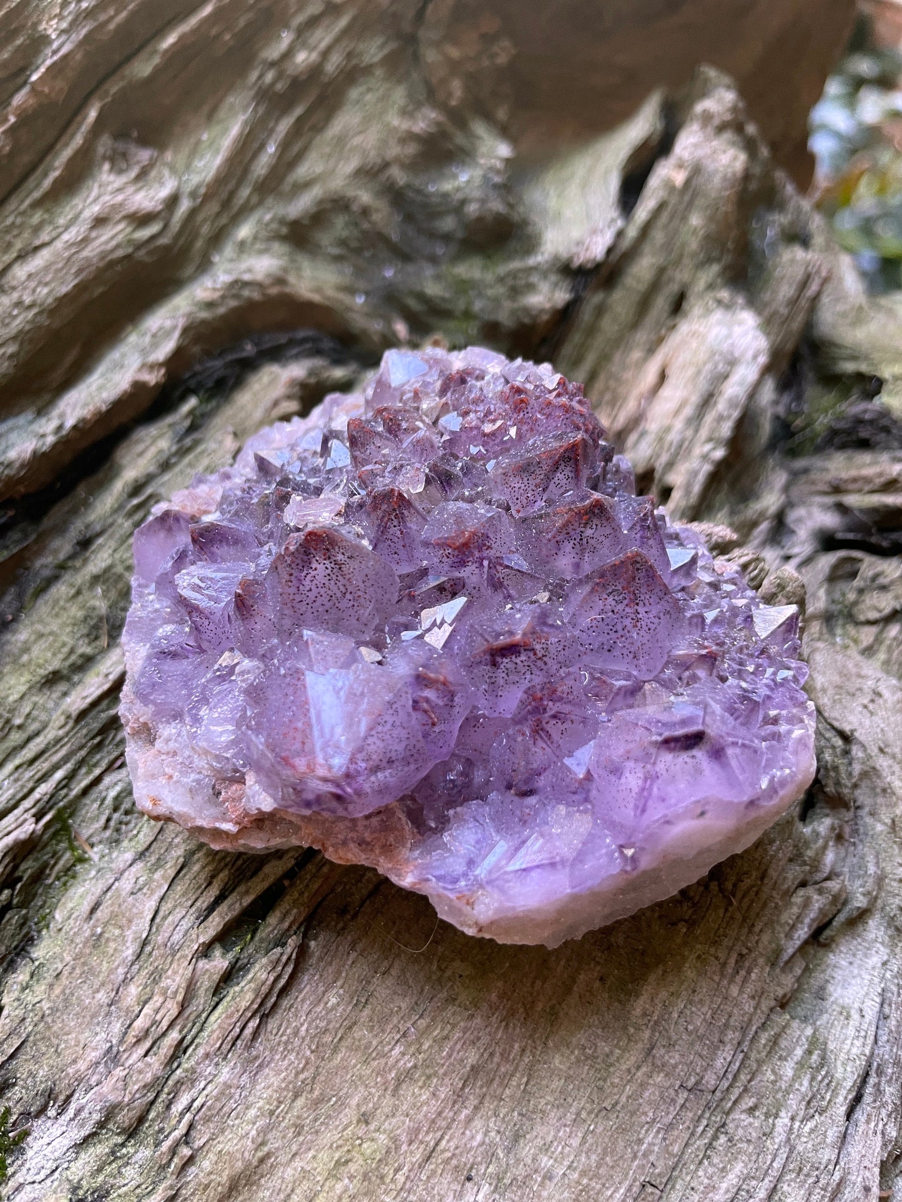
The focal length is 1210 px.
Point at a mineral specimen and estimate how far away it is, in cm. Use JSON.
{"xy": [459, 655], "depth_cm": 15.1}
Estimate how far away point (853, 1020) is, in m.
0.162
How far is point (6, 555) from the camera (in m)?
0.207
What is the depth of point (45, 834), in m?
0.179
